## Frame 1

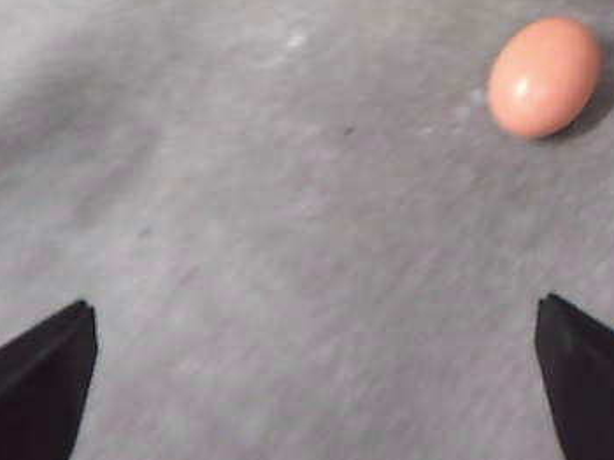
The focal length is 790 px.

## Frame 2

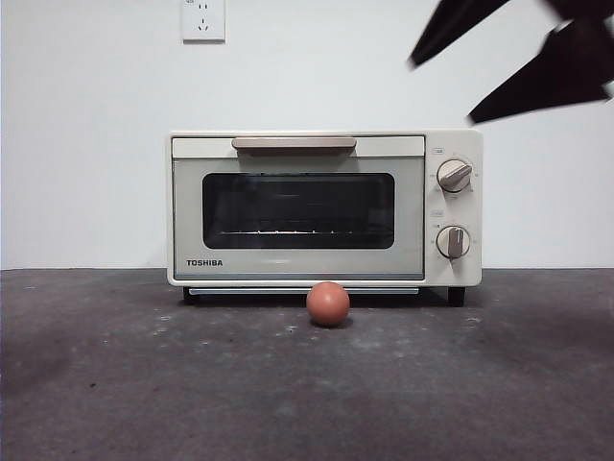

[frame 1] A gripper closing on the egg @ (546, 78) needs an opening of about 4 cm.
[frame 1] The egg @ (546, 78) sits 34 cm from the camera.
